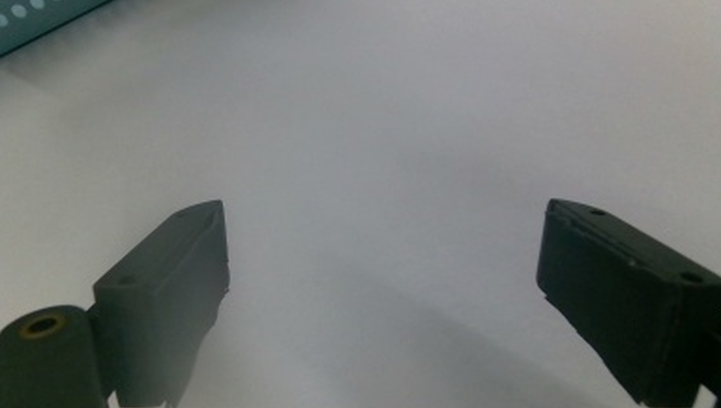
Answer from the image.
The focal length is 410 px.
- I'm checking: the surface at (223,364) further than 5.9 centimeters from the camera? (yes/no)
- yes
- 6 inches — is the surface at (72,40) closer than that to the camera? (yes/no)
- no
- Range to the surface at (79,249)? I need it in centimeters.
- Roughly 18.2 centimeters from the viewpoint.
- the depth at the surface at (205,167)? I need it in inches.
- Estimated at 8.0 inches.
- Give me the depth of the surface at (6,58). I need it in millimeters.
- I'd estimate 305 millimeters.
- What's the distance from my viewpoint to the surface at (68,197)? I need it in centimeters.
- Close to 20.4 centimeters.
